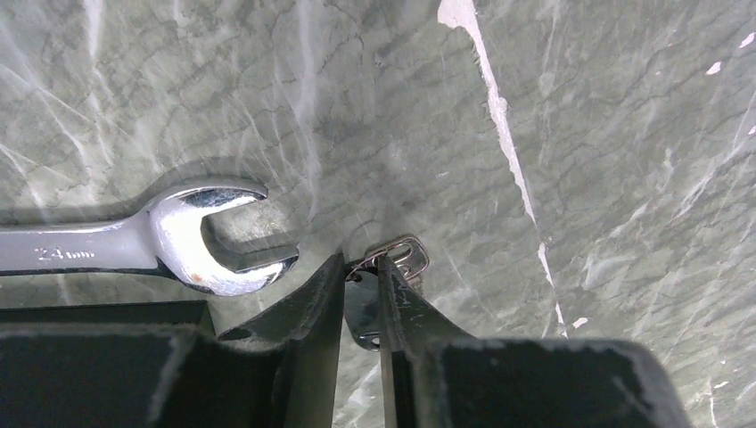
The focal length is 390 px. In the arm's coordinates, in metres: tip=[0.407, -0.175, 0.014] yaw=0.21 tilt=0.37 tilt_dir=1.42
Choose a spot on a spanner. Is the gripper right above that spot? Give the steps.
Spanner: pixel (148, 244)
Spot straight below the gripper: (361, 260)
Error right in the picture ≈ -0.072 m
Error up in the picture ≈ 0.017 m
Picture right, in the arm's axes = (cos(yaw), sin(yaw)) = (cos(0.21), sin(0.21)) = (0.978, 0.208)
Picture up, in the arm's axes = (-sin(yaw), cos(yaw)) = (-0.208, 0.978)
Move = error right × picture right + error up × picture up = -0.072 × (0.978, 0.208) + 0.017 × (-0.208, 0.978) = (-0.074, 0.002) m
Goal = tip + move = (0.407, -0.175) + (-0.074, 0.002) = (0.333, -0.173) m
Length of the move = √((-0.074)² + 0.002²) = 0.074 m
Lined up (within 0.02 m)? 0.074 ≥ 0.02, so no
